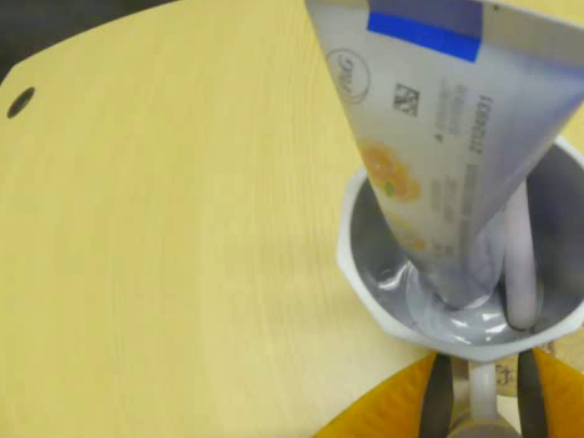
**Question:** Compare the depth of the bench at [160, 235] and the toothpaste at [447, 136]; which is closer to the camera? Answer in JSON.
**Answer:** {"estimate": "toothpaste"}

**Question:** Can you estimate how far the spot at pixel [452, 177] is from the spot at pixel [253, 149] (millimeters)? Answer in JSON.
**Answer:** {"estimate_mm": 275}

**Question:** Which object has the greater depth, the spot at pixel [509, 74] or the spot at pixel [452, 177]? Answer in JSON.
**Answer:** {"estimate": "spot at pixel [452, 177]"}

